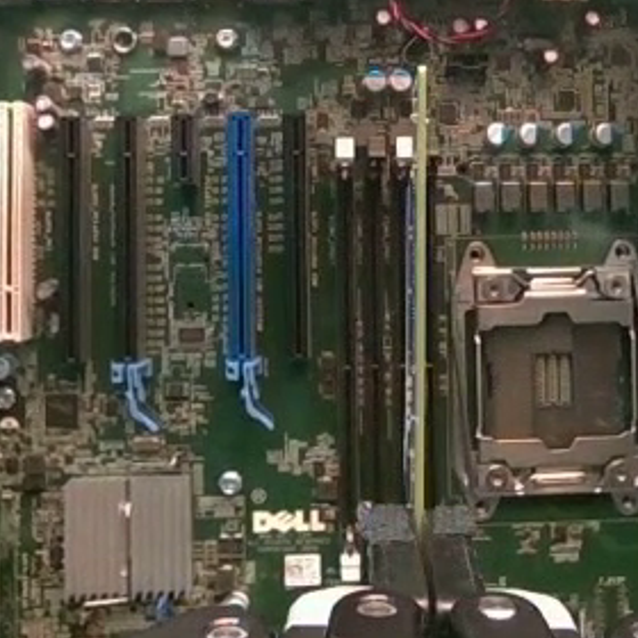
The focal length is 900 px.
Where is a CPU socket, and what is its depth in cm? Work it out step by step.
Location: (552, 381)
Edges: (557, 267), (557, 495)
Span in the image = 495 − 267 = 228 px
Actual span ≈ 8.4 cm
Distance = focal length × actual span ÷ span in the image = 900 × 8.4 ÷ 228 = 33.2 cm
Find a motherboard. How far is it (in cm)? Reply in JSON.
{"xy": [283, 267], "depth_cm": 33.4}
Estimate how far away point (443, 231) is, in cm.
33.9
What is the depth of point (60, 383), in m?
0.330
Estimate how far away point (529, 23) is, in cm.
34.5
